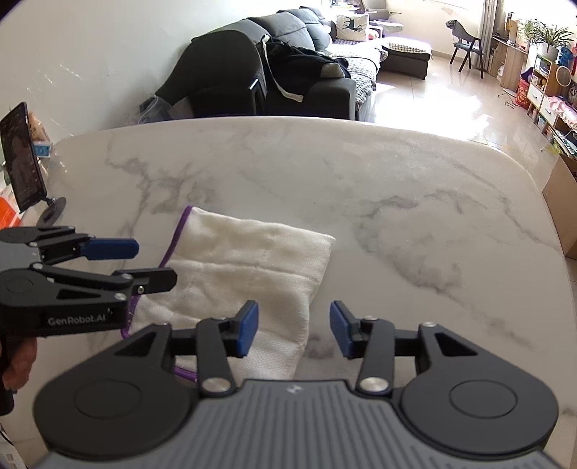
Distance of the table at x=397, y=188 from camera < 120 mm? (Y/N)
N

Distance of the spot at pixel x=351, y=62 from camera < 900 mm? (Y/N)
N

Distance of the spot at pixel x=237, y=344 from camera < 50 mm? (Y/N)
N

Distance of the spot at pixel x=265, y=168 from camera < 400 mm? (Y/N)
Y

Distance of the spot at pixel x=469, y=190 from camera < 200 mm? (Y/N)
N

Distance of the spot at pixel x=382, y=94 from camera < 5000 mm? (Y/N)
Y

